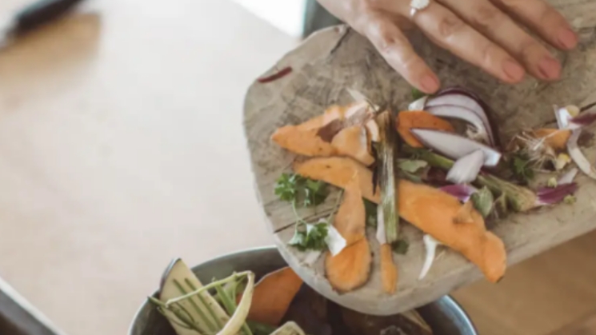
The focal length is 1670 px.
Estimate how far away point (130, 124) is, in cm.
118.4
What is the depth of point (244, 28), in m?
1.289
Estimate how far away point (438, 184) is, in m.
0.935
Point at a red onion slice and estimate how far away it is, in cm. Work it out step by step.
Pixel: (456, 145)
Edge pixels: (412, 132), (500, 159)
Size in pixels = √((500 - 412)² + (159 - 132)²) = 92 px
Real size ≈ 5.2 cm
Depth = focal length · real size / size in pixels = 1670 · 5.2 / 92 = 94.4 cm
